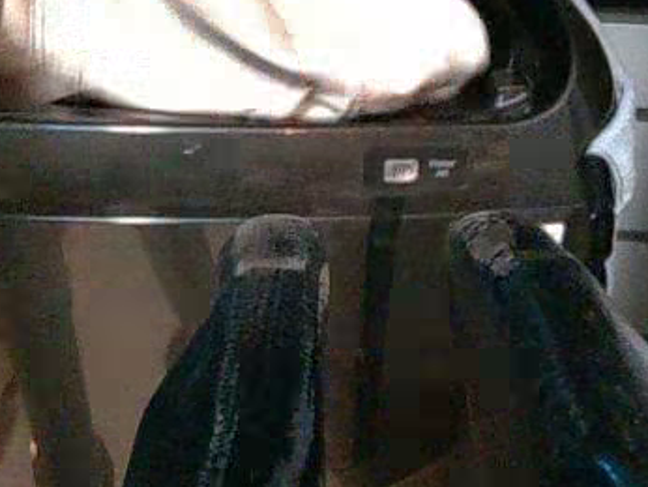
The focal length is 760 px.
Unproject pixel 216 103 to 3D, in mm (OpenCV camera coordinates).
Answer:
(-56, -73, 395)

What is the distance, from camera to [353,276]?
41.7cm

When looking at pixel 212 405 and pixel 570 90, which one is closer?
pixel 212 405

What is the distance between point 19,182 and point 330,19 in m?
0.180

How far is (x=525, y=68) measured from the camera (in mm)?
432

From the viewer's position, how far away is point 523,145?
0.391 m

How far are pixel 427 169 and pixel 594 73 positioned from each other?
11.6 centimetres

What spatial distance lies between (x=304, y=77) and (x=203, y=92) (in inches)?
2.19

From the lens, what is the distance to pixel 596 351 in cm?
6.9

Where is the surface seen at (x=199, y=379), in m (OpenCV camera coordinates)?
(-0.011, 0.012, 0.070)

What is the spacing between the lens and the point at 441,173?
15.38 inches

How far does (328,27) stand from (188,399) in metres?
0.340

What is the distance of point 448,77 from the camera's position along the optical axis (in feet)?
1.335

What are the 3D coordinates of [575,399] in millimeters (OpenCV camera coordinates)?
(21, 13, 64)

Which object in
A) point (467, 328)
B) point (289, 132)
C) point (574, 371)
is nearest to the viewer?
point (574, 371)

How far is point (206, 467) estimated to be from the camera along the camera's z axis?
62 mm

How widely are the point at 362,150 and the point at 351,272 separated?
0.070 metres

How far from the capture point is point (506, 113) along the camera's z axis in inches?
15.61

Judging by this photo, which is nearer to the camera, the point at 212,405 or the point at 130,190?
the point at 212,405

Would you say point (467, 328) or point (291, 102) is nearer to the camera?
point (467, 328)

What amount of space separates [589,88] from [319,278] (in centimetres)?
36.3

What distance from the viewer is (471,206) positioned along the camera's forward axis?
15.78 inches

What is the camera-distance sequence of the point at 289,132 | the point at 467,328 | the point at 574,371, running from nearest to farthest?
1. the point at 574,371
2. the point at 467,328
3. the point at 289,132
